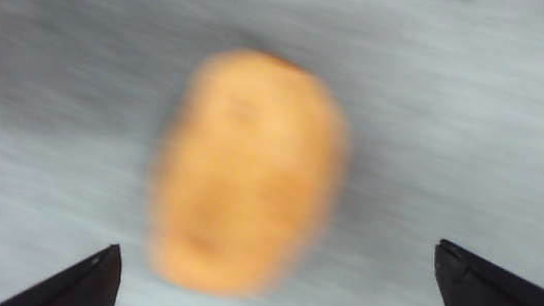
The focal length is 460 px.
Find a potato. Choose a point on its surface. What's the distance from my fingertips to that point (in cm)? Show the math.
Where the fingertips would meet: at (279, 258), depth ≈ 13.3 cm
Potato: at (247, 168), depth ≈ 16.3 cm
Forward = object depth - fingertip depth = 16.3 - 13.3 = 3.0 cm
Right of the fingertips ≈ -1.1 cm
Down from the fingertips ≈ -2.5 cm
Distance = sqrt(forward^2 + right^2 + down^2) = sqrt(3.0^2 + (-1.1)^2 + (-2.5)^2) = 4.1 cm
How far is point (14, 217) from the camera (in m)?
0.258
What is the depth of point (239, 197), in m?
0.166
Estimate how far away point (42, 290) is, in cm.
10.1
